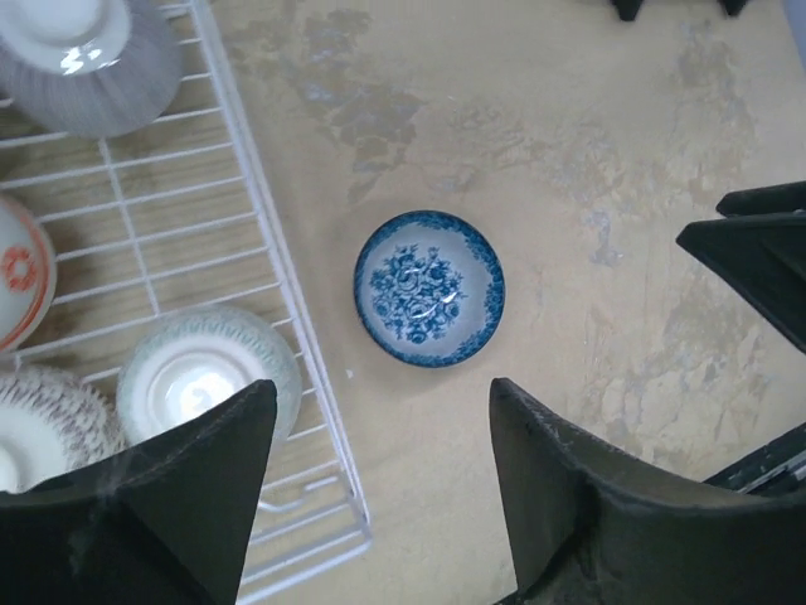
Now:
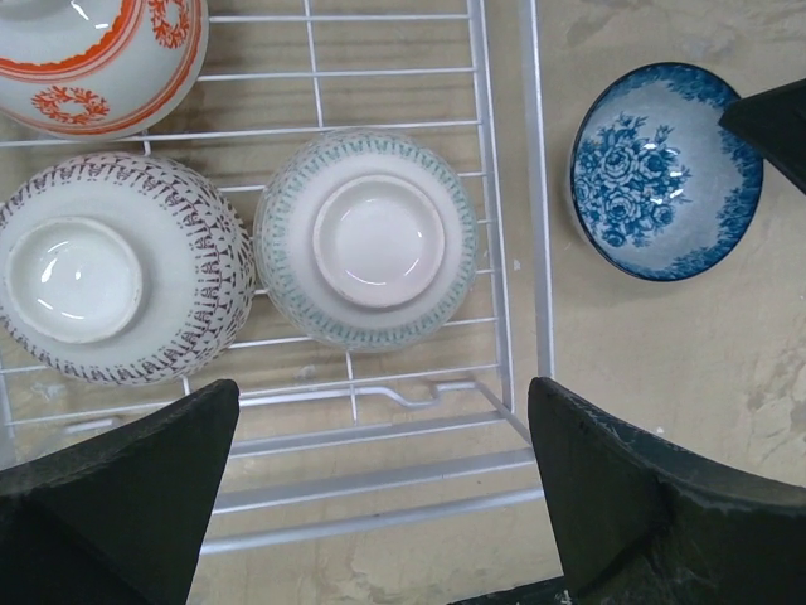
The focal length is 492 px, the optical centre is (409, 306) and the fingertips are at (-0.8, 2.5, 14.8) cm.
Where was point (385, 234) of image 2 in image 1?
[203, 392]
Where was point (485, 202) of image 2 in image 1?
[298, 339]
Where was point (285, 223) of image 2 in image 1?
[130, 399]
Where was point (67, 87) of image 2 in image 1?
out of view
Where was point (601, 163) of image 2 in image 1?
[394, 283]
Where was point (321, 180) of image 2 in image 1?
[150, 365]
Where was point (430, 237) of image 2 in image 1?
[237, 387]
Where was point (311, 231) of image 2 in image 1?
[147, 403]
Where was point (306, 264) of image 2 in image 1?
[149, 426]
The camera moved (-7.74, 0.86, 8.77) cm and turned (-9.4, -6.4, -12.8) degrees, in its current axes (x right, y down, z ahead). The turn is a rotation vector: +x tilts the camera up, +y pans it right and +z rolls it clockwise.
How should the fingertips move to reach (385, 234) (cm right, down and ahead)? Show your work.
In image 1: (203, 392)
Lens distortion: small
Without the rotation = (203, 392) rotated by (9.4, 6.4, 12.8) degrees = (262, 270)
Parallax in x = 262 − 385 = -123 px
Pixels from centre = 262 − 409 = -147 px
Depth = (focal length × move right − pixels from centre × move ahead) ÷ parallax = (492 × (-7.74) − (-147) × 8.77) ÷ (-123) = (-3808.08 − (-1289.19)) ÷ (-123) = -2518.89 ÷ (-123) = 20.5 cm
Right of the camera = (x − centre x) × depth ÷ focal length = (385 − 409) × 20.5 ÷ 492 = -1.0 cm
Down from the camera = (y − centre y) × depth ÷ focal length = (234 − 306) × 20.5 ÷ 492 = -3.0 cm
From the fingertips = (right, down, depth) − fingertips = (-1.0, -3.0, 20.5) − (-0.8, 2.5, 14.8) = (-0.2, -5.5, 5.7) cm
Between the fingers? no
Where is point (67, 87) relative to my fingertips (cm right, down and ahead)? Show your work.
In image 1: out of view, so can't triangulate
Depth ≈ 19.4 cm
Right of the camera ≈ -13.7 cm
Down from the camera ≈ -8.8 cm
From the fingertips = (right, down, depth) − fingertips = (-13.7, -8.8, 19.4) − (-0.8, 2.5, 14.8) = (-12.9, -11.3, 4.6) cm
Between the fingers? no
